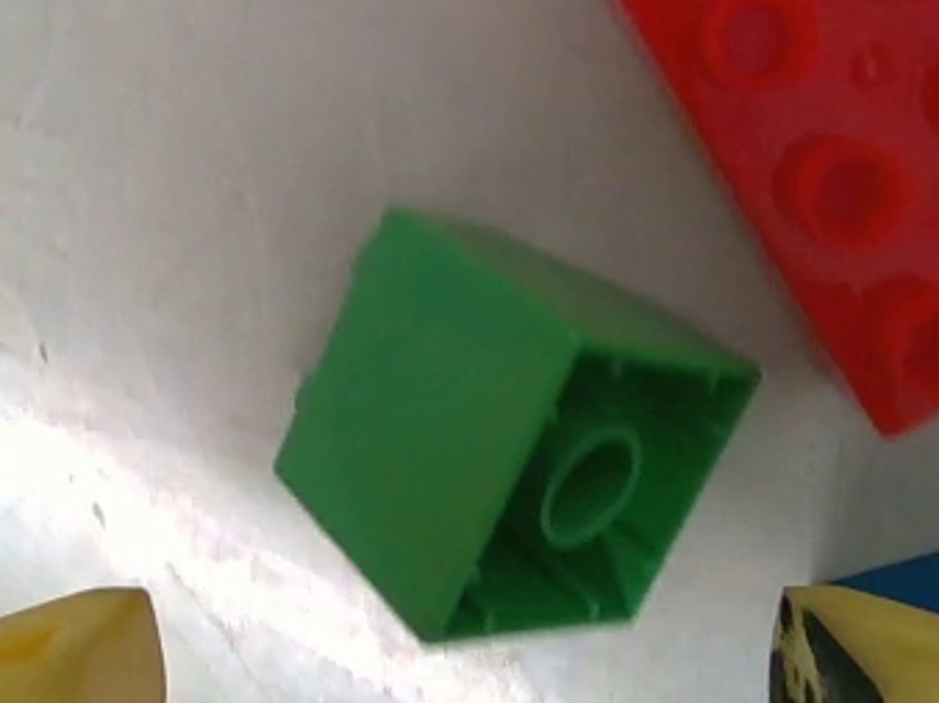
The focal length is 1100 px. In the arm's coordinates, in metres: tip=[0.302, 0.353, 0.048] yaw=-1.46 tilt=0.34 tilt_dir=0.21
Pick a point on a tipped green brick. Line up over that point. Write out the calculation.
Tipped green brick: pixel (504, 429)
Where the gripper would land: (467, 623)
Gap right in the picture ≈ 0.003 m
Gap up in the picture ≈ 0.019 m
Picture right, in the arm's axes = (cos(yaw), sin(yaw)) = (cos(-1.46), sin(-1.46)) = (0.111, -0.994)
Picture up, in the arm's axes = (-sin(yaw), cos(yaw)) = (0.994, 0.111)
Move = gap right * picture right + gap up * picture up = 0.003 * (0.111, -0.994) + 0.019 * (0.994, 0.111) = (0.019, -0.001) m
New position = tip + move = (0.302, 0.353) + (0.019, -0.001) = (0.321, 0.352) m
Length of the move = sqrt(0.019^2 + (-0.001)^2) = 0.019 m
Already lined up (within 0.02 m)? 0.019 < 0.02, so yes
